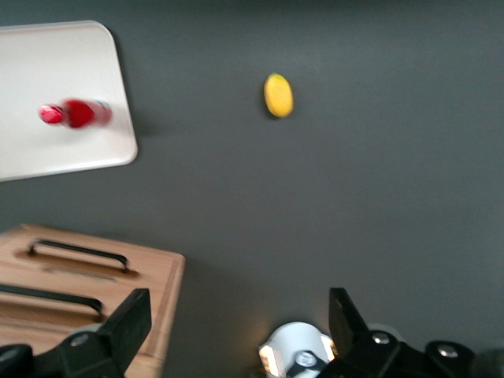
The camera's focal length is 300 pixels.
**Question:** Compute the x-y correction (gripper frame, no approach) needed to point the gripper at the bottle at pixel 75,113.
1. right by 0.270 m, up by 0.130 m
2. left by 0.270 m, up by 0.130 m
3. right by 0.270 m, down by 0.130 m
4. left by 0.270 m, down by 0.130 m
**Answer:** 2

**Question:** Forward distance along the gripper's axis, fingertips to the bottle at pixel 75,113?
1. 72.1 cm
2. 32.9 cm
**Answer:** 2

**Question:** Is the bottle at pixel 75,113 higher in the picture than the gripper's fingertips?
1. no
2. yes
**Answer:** 2

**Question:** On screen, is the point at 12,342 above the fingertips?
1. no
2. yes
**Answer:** 1

